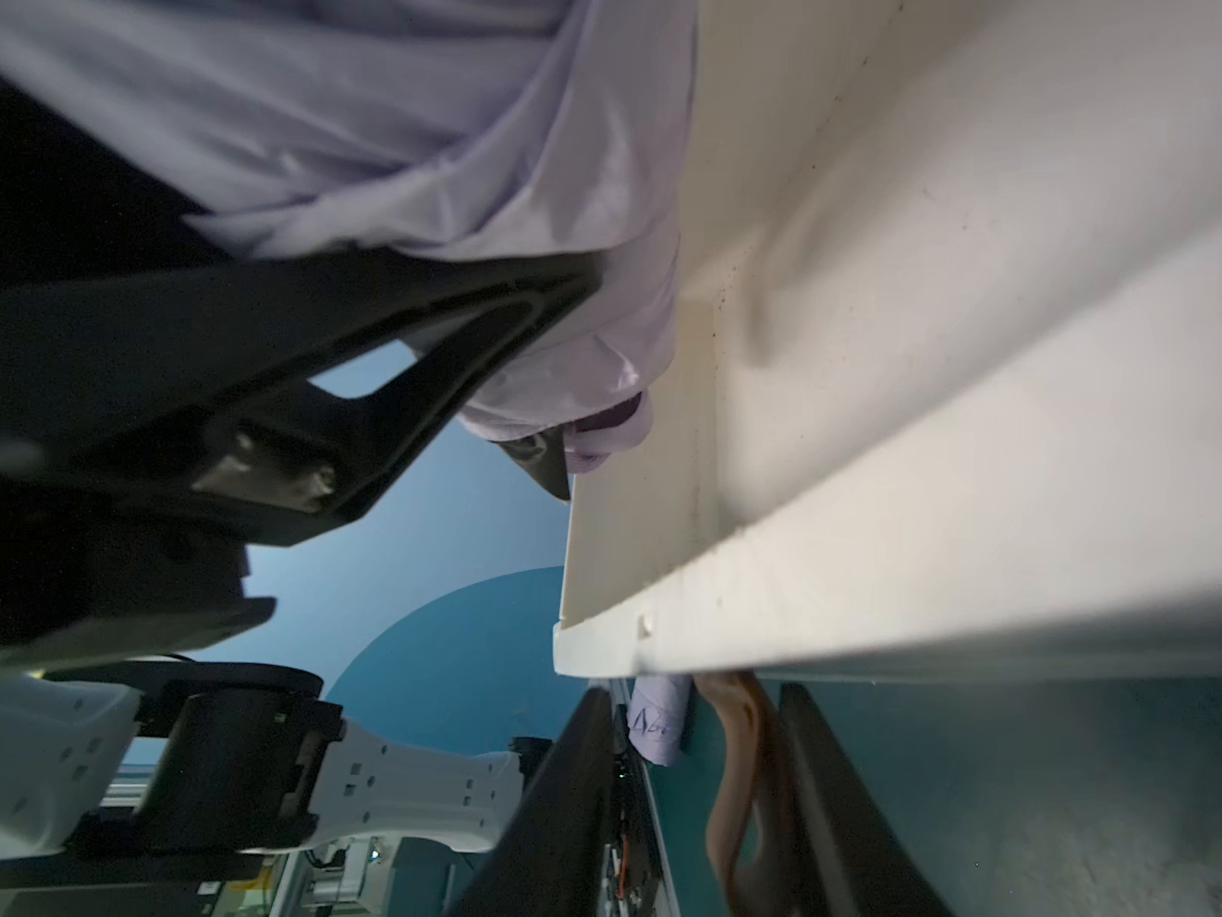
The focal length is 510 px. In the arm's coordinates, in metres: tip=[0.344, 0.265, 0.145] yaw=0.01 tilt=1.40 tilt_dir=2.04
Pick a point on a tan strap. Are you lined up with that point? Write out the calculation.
Tan strap: at (741, 761)
Where the gripper would land, going straight down: (1159, 766)
Error right in the image ~ 0.014 m (as if seen from straight overhead; perspective puts the point's pixel left of the landing spot)
Error up in the image ~ -0.005 m
Image right, in the arm's axes = (cos(yaw), sin(yaw)) = (cos(0.01), sin(0.01)) = (1.000, 0.010)
Image up, in the arm's axes = (-sin(yaw), cos(yaw)) = (-0.010, 1.000)
Move = error right * image right + error up * image up = 0.014 * (1.000, 0.010) + (-0.005) * (-0.010, 1.000) = (0.014, -0.005) m
New position = tip + move = (0.344, 0.265) + (0.014, -0.005) = (0.358, 0.260) m
Distance to move = sqrt(0.014**2 + (-0.005)**2) = 0.015 m
Lined up (within 0.02 m)? 0.015 < 0.02, so yes
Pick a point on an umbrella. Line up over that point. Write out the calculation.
Umbrella: at (423, 119)
Where the gripper would land, going straight down: (1159, 766)
Error right in the image ~ 0.061 m (as if seen from straight overhead; perspective puts the point's pixel left of the landing spot)
Error up in the image ~ 0.049 m
Image right, in the arm's axes = (cos(yaw), sin(yaw)) = (cos(0.01), sin(0.01)) = (1.000, 0.010)
Image up, in the arm's axes = (-sin(yaw), cos(yaw)) = (-0.010, 1.000)
Move = error right * image right + error up * image up = 0.061 * (1.000, 0.010) + 0.049 * (-0.010, 1.000) = (0.061, 0.050) m
New position = tip + move = (0.344, 0.265) + (0.061, 0.050) = (0.405, 0.315) m
Distance to move = sqrt(0.061**2 + 0.050**2) = 0.079 m
Lined up already (within 0.02 m)? 0.079 >= 0.02, so no
